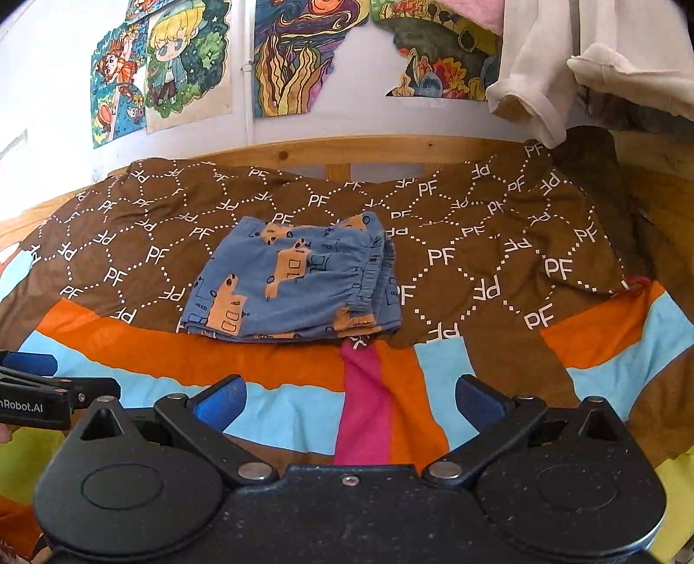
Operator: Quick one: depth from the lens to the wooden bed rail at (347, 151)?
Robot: about 22.8 in
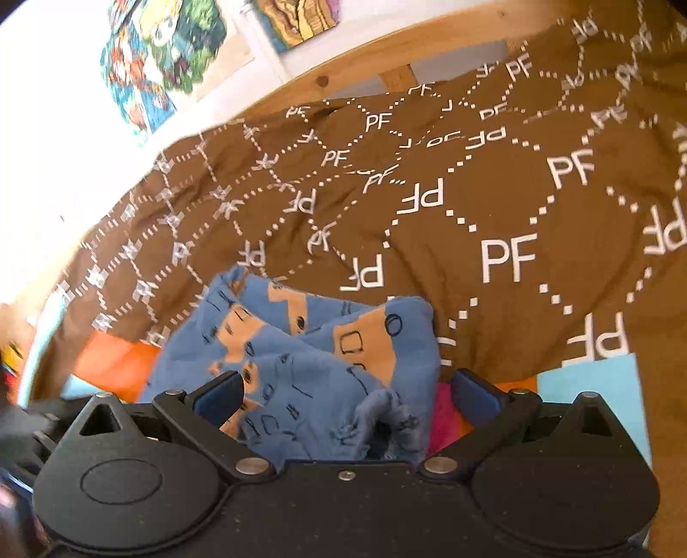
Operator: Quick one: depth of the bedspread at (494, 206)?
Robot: about 6.7 in
